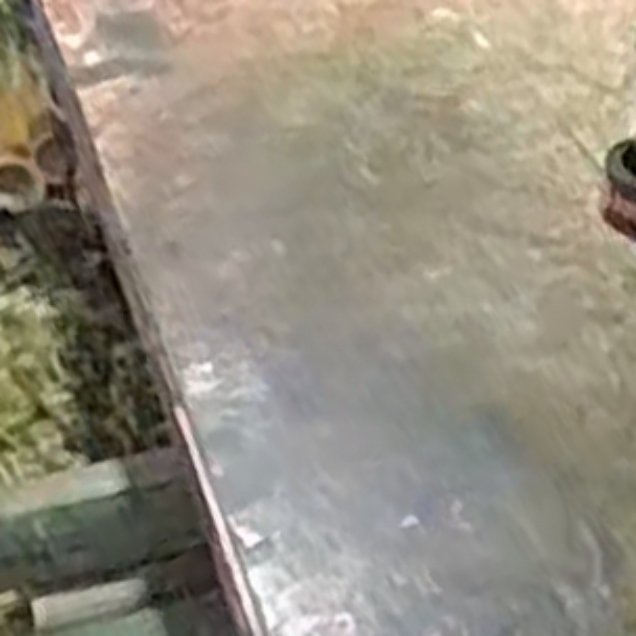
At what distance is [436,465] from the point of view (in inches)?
28.27

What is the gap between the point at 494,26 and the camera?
110.0cm

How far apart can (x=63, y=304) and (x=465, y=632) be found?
3.296ft

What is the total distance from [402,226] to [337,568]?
25.6 cm

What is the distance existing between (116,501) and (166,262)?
0.345 meters

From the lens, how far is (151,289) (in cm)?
87.4

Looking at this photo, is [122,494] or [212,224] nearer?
[212,224]

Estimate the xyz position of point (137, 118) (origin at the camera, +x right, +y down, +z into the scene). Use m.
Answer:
(-0.111, -0.124, 0.999)

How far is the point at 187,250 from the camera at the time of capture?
89.3 cm

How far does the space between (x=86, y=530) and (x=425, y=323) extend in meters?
0.457

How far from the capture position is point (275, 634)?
65.8 centimetres

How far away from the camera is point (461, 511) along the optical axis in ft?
2.260

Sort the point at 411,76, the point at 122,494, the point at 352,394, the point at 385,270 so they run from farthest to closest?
the point at 122,494 > the point at 411,76 > the point at 385,270 > the point at 352,394

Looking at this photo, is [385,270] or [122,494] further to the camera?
[122,494]

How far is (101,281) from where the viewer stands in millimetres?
1592

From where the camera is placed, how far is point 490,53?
42.19 inches

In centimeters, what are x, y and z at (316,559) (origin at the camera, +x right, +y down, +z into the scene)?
(0.0, 10.4, 68.1)

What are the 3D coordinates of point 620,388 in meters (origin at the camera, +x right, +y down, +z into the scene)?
(0.147, 0.034, 0.760)

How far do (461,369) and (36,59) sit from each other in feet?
2.865

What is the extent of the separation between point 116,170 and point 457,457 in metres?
0.338

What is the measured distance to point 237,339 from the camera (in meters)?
0.830

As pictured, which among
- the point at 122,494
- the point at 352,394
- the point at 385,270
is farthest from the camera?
the point at 122,494
